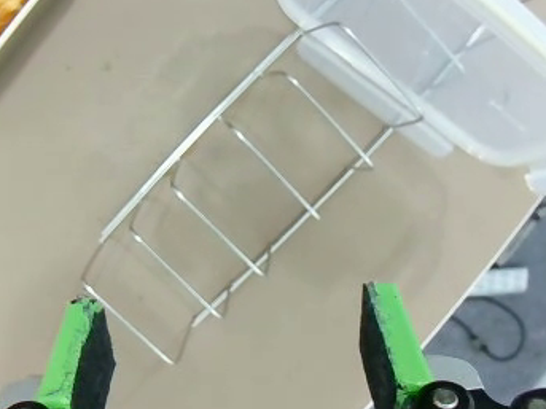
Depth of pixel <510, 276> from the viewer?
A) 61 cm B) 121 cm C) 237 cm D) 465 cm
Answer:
B)
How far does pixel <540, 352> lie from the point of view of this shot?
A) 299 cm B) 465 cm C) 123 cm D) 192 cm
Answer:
C)
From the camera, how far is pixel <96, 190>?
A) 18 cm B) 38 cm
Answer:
B)
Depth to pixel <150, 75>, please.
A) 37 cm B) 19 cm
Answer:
A)
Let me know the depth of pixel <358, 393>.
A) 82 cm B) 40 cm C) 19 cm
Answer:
B)
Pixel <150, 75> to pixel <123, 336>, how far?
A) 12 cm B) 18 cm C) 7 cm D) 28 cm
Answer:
B)
